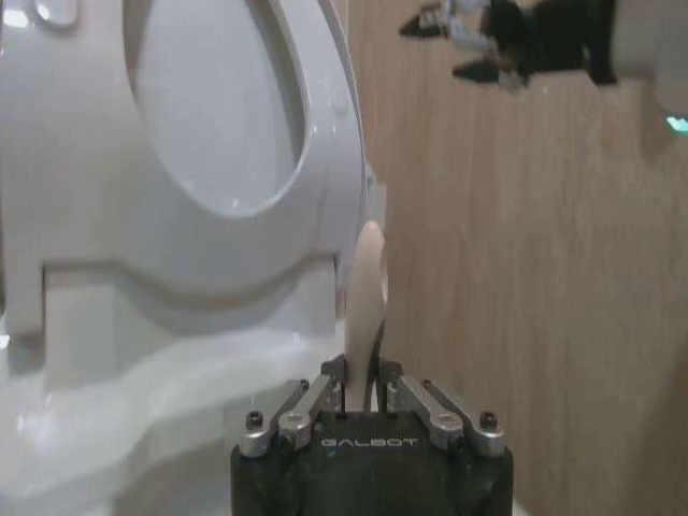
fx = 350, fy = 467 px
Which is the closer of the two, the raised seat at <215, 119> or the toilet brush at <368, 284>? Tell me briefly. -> Should be the toilet brush.
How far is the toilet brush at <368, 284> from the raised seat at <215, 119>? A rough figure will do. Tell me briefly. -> Roughly 324 millimeters.
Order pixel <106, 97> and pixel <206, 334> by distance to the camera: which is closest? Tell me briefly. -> I'd say pixel <106, 97>.
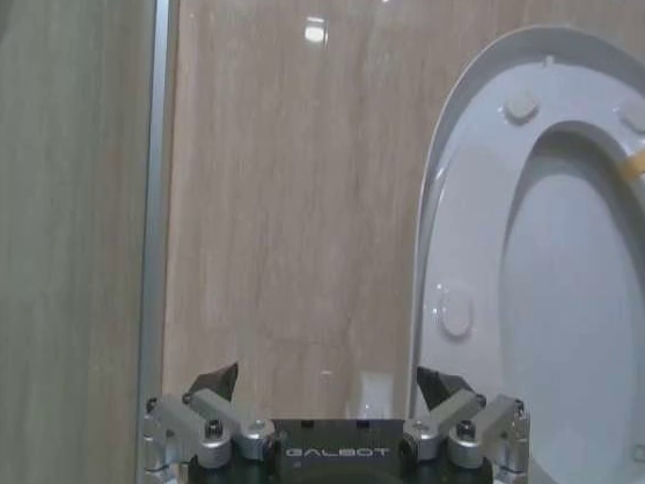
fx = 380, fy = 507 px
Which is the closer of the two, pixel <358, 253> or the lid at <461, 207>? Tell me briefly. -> Should be the lid at <461, 207>.
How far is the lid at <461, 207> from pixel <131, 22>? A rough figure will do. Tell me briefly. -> Roughly 553 millimeters.
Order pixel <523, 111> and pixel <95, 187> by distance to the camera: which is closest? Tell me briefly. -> I'd say pixel <523, 111>.
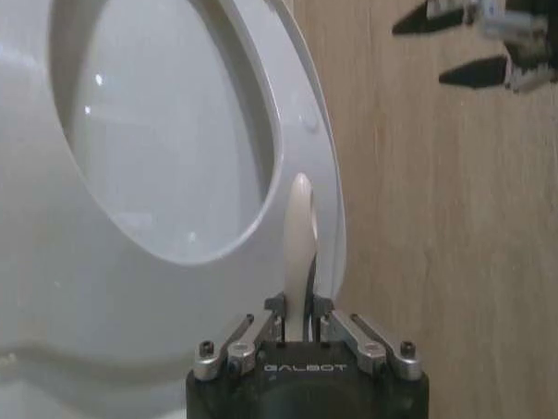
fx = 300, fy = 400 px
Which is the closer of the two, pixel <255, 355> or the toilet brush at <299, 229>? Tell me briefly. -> Should be pixel <255, 355>.
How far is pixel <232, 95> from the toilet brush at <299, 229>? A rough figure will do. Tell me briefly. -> Roughly 235 millimeters.
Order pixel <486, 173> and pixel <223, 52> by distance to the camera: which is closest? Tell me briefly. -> I'd say pixel <223, 52>.
